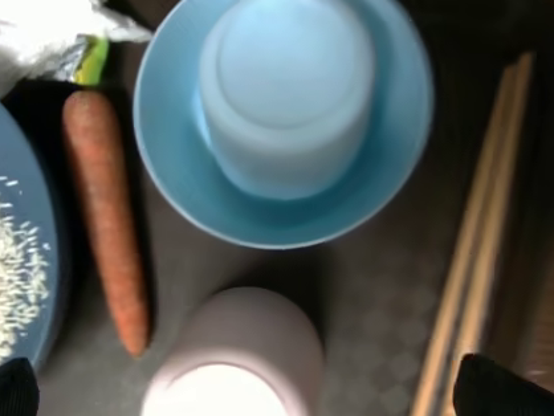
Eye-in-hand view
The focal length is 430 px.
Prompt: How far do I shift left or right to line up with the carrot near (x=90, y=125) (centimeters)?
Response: 7.0 centimeters left

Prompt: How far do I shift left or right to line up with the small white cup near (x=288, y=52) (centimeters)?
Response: 1.6 centimeters right

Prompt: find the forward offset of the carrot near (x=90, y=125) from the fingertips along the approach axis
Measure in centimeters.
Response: ~13.7 centimeters

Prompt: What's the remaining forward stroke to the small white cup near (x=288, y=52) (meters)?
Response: ~0.076 meters

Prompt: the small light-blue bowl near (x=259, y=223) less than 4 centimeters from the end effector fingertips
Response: nope

